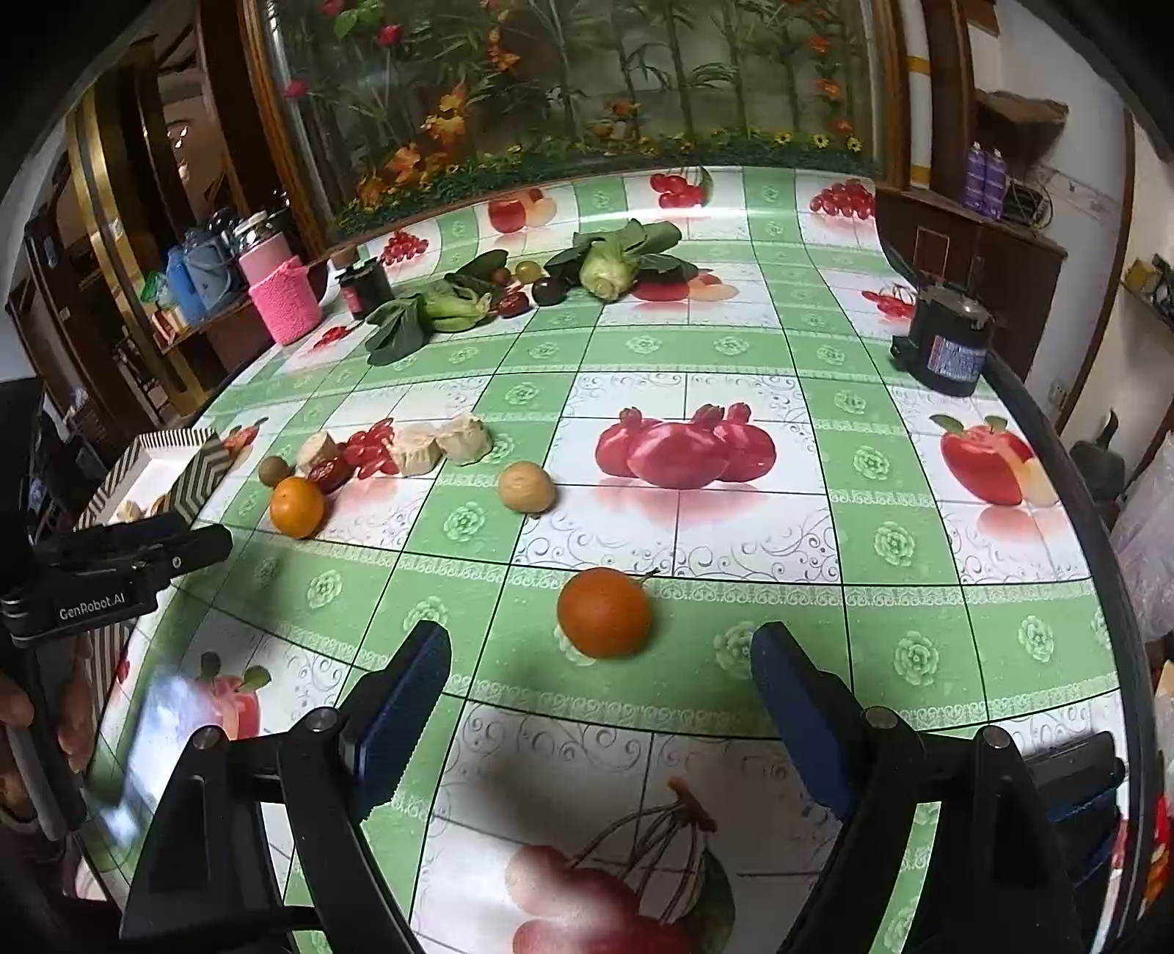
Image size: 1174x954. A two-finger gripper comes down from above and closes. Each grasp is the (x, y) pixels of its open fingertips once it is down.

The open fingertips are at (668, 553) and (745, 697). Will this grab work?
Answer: No

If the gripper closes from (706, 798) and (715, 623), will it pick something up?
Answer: No

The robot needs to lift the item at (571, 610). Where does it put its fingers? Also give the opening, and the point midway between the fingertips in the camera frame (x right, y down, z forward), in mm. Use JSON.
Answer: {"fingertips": [[538, 647], [677, 605]], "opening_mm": 51, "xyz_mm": [3, 42, 154]}

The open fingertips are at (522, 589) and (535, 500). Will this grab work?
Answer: No

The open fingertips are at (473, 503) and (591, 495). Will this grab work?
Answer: Yes

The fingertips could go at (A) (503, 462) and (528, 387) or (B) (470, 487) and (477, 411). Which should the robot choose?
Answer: B

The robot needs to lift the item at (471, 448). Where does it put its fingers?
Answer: [[455, 492], [486, 409]]

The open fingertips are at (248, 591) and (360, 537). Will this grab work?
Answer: No

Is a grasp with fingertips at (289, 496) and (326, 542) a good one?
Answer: Yes

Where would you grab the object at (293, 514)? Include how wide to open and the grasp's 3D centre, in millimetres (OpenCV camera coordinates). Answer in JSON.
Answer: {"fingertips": [[276, 553], [330, 484]], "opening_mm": 53, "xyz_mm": [-168, 7, 218]}

